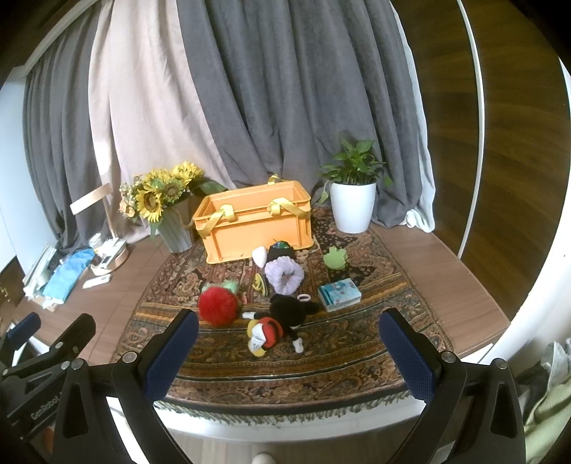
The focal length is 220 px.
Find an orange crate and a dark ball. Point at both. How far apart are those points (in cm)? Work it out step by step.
Orange crate: at (255, 223), depth ≈ 53.4 cm
Dark ball: at (281, 250), depth ≈ 51.1 cm
Difference in the image plane ≈ 9.1 cm
Depth difference = 53.4 − 51.1 = 2.3 cm
Straight-line distance = √(difference in the image plane² + depth difference²) = √(9.1² + 2.3²) = 9.4 cm
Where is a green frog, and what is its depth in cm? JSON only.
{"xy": [334, 258], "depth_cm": 49.8}
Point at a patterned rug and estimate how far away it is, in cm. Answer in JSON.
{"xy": [339, 343], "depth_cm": 33.8}
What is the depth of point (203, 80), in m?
0.529
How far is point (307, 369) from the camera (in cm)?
30.4
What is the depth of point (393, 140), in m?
0.505
